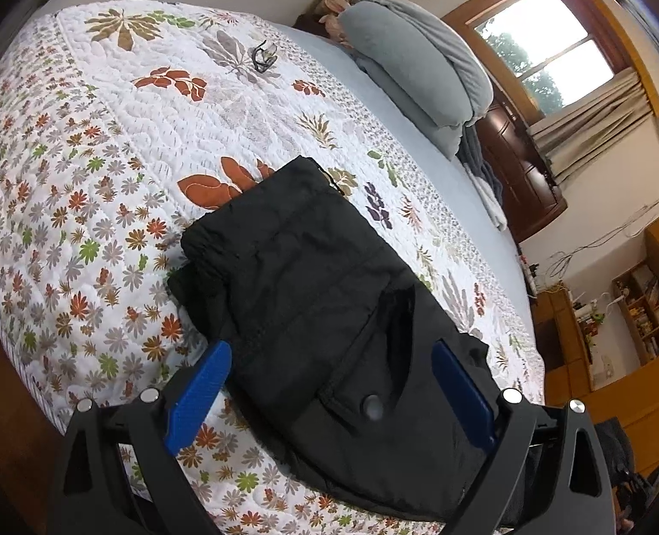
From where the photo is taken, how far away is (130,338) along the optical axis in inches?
4.19

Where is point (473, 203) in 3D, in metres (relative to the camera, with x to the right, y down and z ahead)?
(0.623, -0.280, 1.001)

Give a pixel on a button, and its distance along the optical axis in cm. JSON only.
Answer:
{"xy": [372, 407], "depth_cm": 14.2}

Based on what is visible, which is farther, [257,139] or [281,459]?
[257,139]

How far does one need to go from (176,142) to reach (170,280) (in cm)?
11.6

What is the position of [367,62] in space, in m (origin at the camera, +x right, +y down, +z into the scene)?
(0.157, -0.853, 0.846)

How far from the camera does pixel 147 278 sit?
0.403ft

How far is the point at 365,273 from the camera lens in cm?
19.1

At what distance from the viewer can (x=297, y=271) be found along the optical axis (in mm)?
151

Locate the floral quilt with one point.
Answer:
(114, 161)

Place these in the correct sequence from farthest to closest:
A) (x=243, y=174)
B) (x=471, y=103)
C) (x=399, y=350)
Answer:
(x=471, y=103)
(x=243, y=174)
(x=399, y=350)

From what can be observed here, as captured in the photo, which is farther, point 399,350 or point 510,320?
point 510,320

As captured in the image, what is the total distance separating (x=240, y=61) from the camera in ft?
0.975

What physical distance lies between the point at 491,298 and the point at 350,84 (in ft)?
2.390

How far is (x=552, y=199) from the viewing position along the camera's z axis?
4.761ft

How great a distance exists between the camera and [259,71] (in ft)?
1.056

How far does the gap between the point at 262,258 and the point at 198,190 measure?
8.4 centimetres

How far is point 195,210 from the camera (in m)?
0.160

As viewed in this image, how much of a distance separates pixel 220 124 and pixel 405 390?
0.897 feet

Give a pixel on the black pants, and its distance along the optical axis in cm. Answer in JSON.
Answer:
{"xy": [312, 298], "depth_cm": 15.2}
